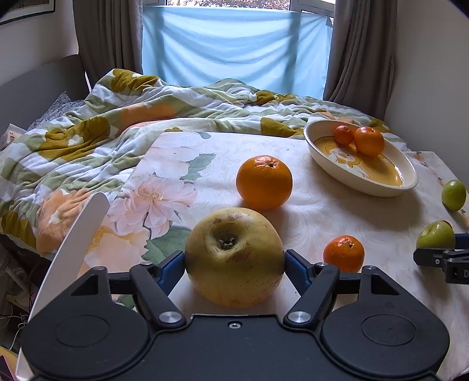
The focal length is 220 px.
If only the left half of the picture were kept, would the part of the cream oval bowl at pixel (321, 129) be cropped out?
Yes
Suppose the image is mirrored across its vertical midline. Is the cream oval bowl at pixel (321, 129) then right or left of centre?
Left
